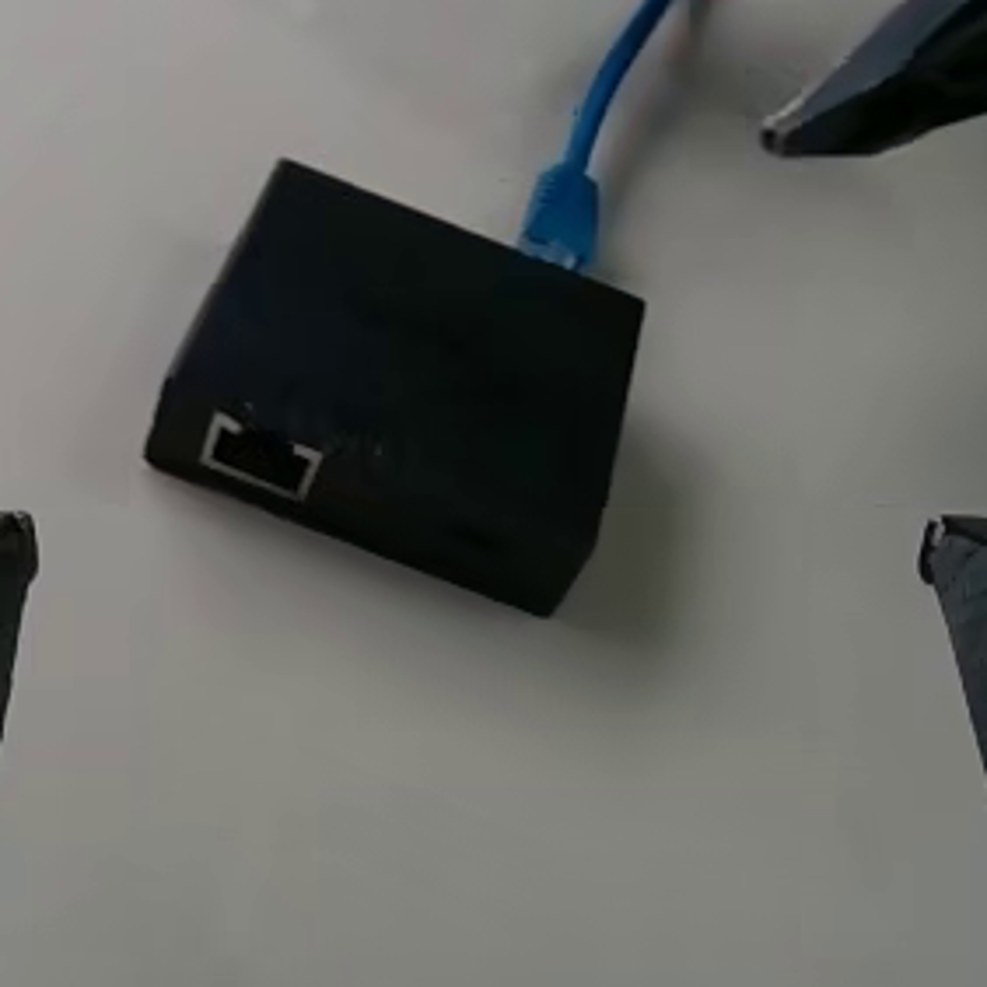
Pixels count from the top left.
Operator: What's the actual width across the box at column 407, row 386 in cm?
Robot: 5.7
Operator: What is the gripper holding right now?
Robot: Nothing
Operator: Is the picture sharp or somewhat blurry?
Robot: Somewhat blurry
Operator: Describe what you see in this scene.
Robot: A black box with a pale-outlined port on one side sits on a plain, light grey surface. A blue cable with a blue plug runs into the far side of the box. Dark, pointed gripper fingers show at the left and right edges of the view.
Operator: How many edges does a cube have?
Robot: Twelve
